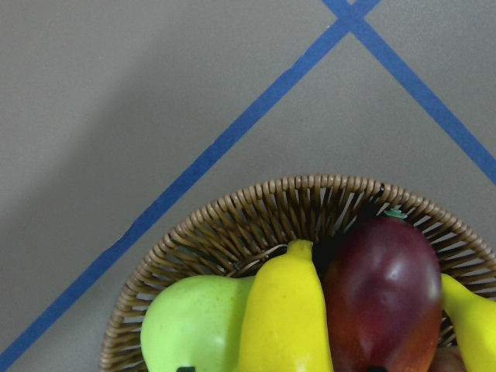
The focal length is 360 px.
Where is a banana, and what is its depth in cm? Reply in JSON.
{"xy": [284, 339], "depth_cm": 13.1}
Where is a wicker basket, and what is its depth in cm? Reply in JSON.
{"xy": [225, 238], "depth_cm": 20.1}
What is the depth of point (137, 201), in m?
0.226
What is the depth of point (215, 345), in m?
0.153
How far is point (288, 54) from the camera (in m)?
0.212
